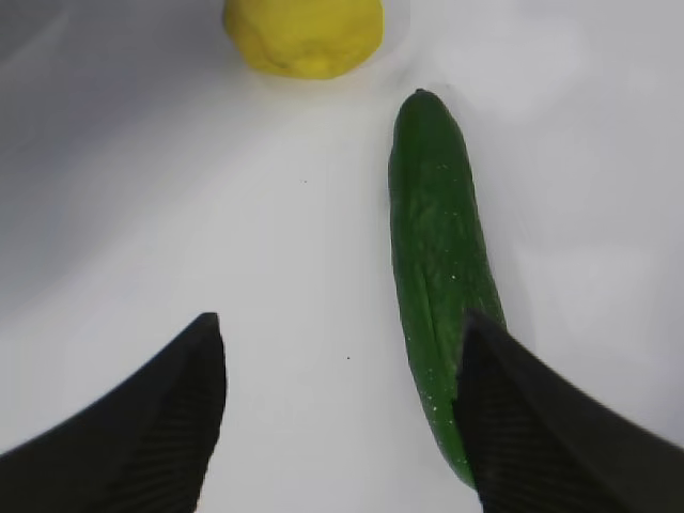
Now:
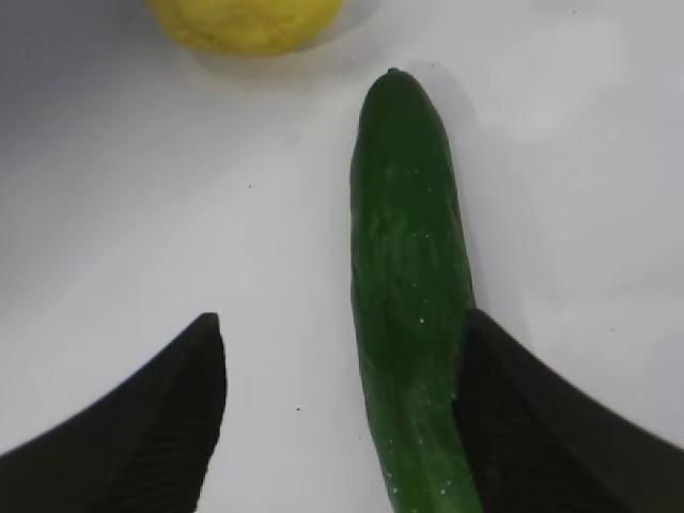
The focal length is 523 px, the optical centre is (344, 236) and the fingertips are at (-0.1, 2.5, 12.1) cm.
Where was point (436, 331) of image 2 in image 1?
[465, 284]
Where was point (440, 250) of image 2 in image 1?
[465, 225]
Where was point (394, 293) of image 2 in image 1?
[430, 258]
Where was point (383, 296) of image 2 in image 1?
[421, 261]
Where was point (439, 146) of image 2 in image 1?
[459, 147]
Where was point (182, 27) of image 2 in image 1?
[262, 58]
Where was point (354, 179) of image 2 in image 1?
[394, 172]
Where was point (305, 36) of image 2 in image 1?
[354, 65]
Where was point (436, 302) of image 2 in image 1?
[464, 264]
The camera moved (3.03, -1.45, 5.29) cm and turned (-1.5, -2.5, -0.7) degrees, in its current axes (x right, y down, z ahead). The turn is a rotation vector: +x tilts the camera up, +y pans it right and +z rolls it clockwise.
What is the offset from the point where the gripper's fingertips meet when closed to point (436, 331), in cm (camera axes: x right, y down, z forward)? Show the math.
In image 1: (465, 284)
Lens distortion: small
With the camera's turn undone = (465, 284) rotated by (1.5, 2.5, 0.7) degrees = (488, 272)
Disparity in y = 272 - 331 = -59 px
Pixels from centre = 272 - 236 = 36 px
Depth = (focal length × move down - pixels from centre × move ahead) / disparity = (523 × (-1.45) - 36 × 5.29) / (-59) = (-758.35 - 190.44) / (-59) = -948.79 / (-59) = 16.1 cm
Right of the camera = (x - centre x) × depth / focal length = (436 - 344) × 16.1 / 523 = 2.8 cm
Down from the camera = (y - centre y) × depth / focal length = (331 - 236) × 16.1 / 523 = 2.9 cm
Offset = (right, down, depth) - fingertips = (2.8, 2.9, 16.1) - (-0.1, 2.5, 12.1) = (2.9, 0.4, 4.0) cm
Between the fingers? no
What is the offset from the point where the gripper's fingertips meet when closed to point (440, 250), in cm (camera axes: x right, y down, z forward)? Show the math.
In image 1: (465, 225)
Lens distortion: small
With the camera's turn undone = (465, 225) rotated by (1.5, 2.5, 0.7) degrees = (490, 213)
Disparity in x = 490 - 440 = 50 px
Pixels from centre = 490 - 344 = 146 px
Depth = (focal length × move right - pixels from centre × move ahead) / disparity = (523 × 3.03 - 146 × 5.29) / 50 = (1584.69 - 772.34) / 50 = 812.35 / 50 = 16.2 cm
Right of the camera = (x - centre x) × depth / focal length = (440 - 344) × 16.2 / 523 = 3.0 cm
Down from the camera = (y - centre y) × depth / focal length = (250 - 236) × 16.2 / 523 = 0.4 cm
Offset = (right, down, depth) - fingertips = (3.0, 0.4, 16.2) - (-0.1, 2.5, 12.1) = (3.1, -2.1, 4.1) cm
Between the fingers? no
